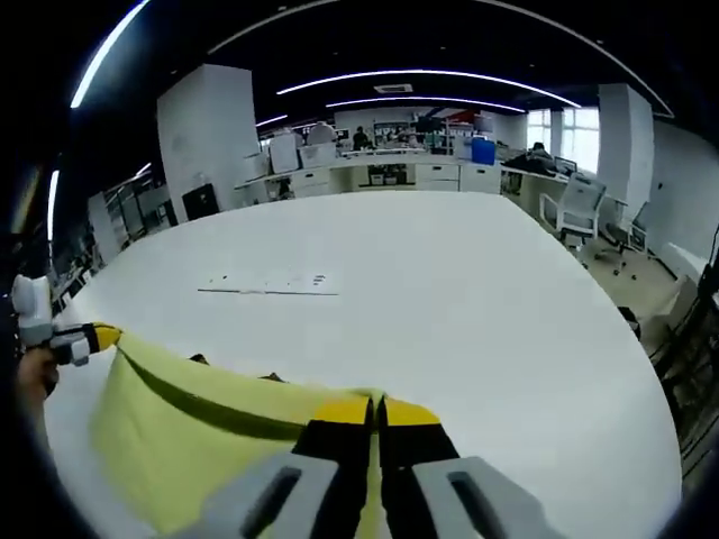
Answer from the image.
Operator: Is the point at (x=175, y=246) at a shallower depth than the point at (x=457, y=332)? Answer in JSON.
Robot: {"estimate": false}
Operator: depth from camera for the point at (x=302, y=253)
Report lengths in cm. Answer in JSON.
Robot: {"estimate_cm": 44.3}
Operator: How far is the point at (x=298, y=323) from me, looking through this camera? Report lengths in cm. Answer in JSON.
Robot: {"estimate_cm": 27.8}
